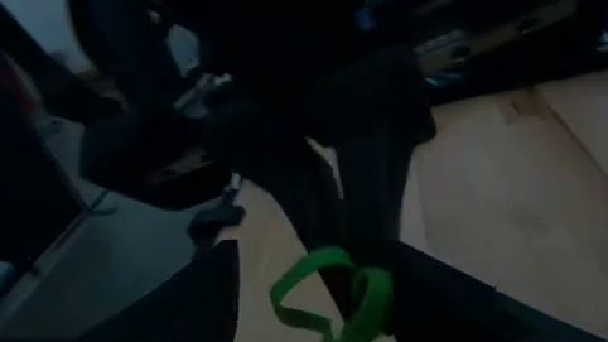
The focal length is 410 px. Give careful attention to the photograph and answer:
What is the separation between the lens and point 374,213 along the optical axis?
0.12 m

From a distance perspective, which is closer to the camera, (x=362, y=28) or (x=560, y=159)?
(x=362, y=28)

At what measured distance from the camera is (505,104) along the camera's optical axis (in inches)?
18.20

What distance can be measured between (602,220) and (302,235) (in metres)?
0.26

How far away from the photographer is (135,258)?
1.86 m

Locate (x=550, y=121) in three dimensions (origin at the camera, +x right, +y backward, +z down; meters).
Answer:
(0.235, -0.410, -0.047)

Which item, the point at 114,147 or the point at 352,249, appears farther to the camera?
the point at 114,147

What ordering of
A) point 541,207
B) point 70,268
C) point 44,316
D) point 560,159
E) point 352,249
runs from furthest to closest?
point 70,268 > point 44,316 > point 560,159 > point 541,207 > point 352,249

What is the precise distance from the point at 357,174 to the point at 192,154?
0.237 feet

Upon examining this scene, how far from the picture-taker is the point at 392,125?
0.450ft

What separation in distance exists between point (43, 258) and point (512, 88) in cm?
236.9

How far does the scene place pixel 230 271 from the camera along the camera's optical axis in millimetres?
86

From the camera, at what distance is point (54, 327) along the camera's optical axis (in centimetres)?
159.5

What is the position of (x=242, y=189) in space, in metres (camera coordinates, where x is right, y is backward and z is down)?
(-0.072, -0.474, 0.022)

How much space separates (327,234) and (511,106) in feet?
1.30

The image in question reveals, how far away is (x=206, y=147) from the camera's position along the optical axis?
14.2 centimetres

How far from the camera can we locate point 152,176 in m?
0.17

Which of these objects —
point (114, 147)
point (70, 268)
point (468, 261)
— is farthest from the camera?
point (70, 268)

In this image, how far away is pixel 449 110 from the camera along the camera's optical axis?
0.49 m

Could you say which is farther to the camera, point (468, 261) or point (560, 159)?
point (560, 159)

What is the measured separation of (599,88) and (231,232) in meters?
0.40

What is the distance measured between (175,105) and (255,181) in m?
0.04

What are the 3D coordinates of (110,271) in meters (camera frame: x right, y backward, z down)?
(-0.897, -1.822, 0.467)
